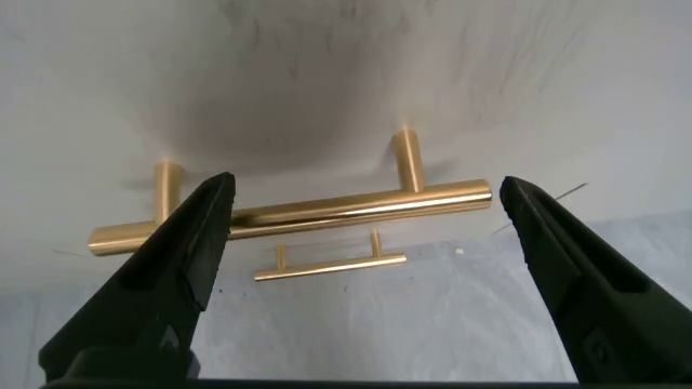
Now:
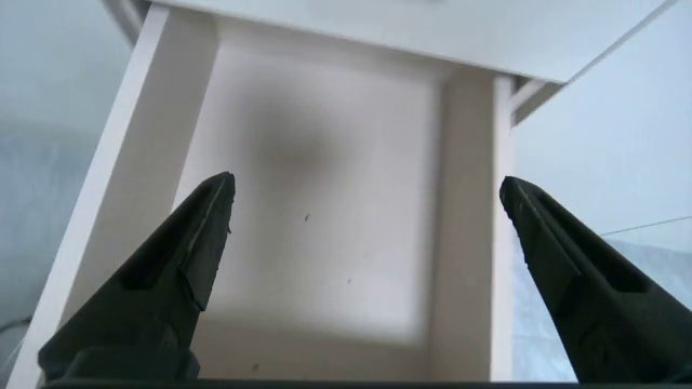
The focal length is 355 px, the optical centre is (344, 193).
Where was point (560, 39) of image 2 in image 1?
out of view
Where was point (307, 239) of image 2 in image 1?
out of view
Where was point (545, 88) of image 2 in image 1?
out of view
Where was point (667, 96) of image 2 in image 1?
out of view
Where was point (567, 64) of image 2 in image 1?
out of view
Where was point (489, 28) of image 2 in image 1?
out of view
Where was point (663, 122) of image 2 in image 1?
out of view
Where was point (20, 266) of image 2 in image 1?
out of view
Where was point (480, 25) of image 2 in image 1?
out of view
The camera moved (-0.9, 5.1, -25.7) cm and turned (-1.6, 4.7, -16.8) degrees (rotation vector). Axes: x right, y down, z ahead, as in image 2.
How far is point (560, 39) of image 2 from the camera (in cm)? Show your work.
Match in image 1: out of view, so can't triangulate
Estimated depth ≈ 24.1 cm
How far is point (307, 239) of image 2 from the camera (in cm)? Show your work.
Match in image 1: out of view, so can't triangulate
Estimated depth ≈ 39.4 cm
